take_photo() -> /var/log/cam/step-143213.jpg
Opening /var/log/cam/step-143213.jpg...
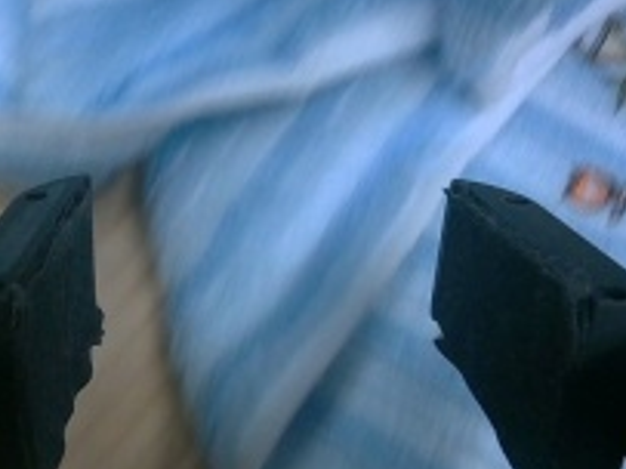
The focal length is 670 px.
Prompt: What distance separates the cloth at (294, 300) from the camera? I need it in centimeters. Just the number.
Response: 13

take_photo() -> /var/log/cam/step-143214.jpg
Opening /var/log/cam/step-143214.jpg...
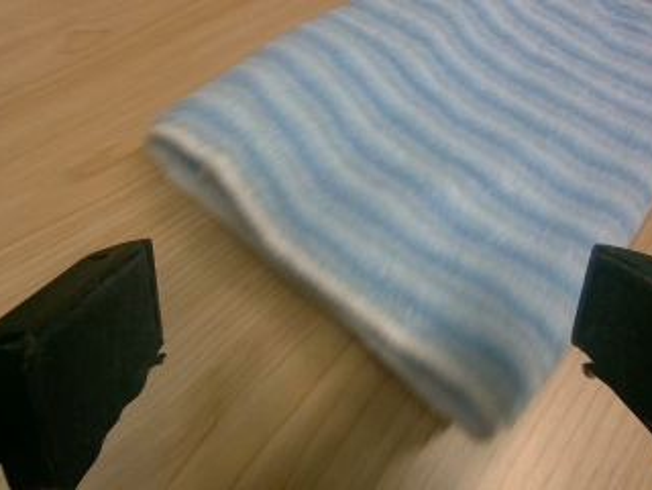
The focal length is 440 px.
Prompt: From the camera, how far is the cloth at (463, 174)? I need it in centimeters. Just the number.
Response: 17

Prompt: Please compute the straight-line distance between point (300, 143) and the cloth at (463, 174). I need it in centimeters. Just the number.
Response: 6

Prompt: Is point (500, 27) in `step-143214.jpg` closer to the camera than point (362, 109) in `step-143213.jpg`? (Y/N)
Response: N

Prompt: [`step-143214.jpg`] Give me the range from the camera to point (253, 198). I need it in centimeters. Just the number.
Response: 14

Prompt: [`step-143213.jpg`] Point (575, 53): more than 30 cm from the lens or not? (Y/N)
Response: N

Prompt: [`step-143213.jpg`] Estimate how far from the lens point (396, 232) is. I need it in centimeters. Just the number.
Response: 12

